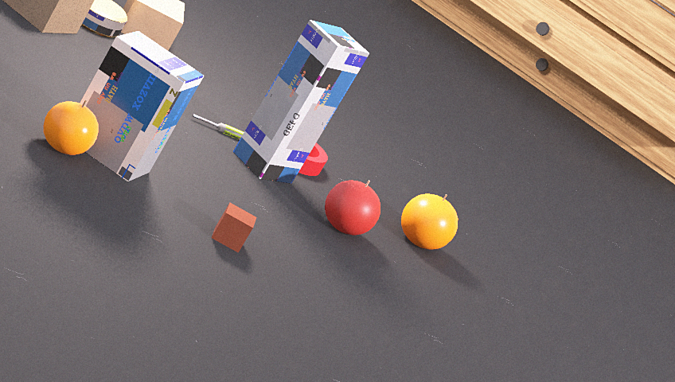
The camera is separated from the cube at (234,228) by 2.38 m.
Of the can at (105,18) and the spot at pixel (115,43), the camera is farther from the can at (105,18).
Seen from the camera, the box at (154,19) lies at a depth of 2.88 m.
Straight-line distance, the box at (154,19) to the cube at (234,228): 0.61 m.
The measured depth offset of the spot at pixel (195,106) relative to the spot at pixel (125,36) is 0.39 m.
